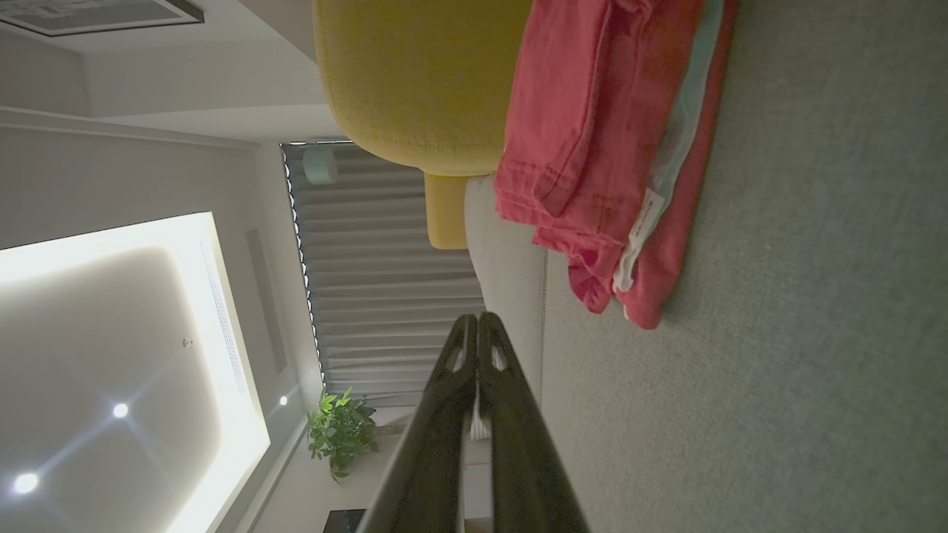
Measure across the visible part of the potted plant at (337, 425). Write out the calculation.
Real size: about 64.7 cm
Opposite edges: (320, 404), (361, 455)
Size in pixels = sqrt((361 - 320)^2 + (455 - 404)^2) = 65 px
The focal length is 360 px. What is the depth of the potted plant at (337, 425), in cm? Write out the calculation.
Distance from the camera = focal length * real size / size in pixels = 360 * 64.7 / 65 = 358.3 cm
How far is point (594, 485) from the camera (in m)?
0.288
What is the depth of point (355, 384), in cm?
440.7
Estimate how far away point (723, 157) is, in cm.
14.7
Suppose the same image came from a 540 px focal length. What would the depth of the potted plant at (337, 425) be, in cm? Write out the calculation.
Distance from the camera = focal length * real size / size in pixels = 540 * 64.7 / 65 = 537.5 cm
